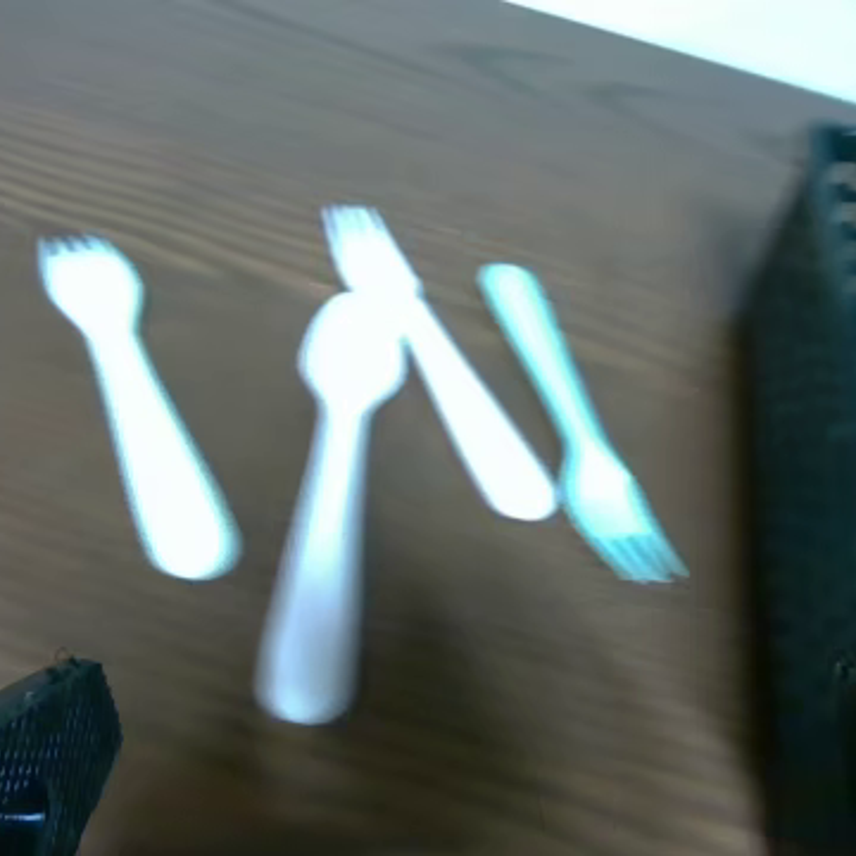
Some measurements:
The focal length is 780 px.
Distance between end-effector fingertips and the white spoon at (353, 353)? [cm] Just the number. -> 20.4
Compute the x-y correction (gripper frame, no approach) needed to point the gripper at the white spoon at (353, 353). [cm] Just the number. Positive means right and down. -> -4.1, 2.8
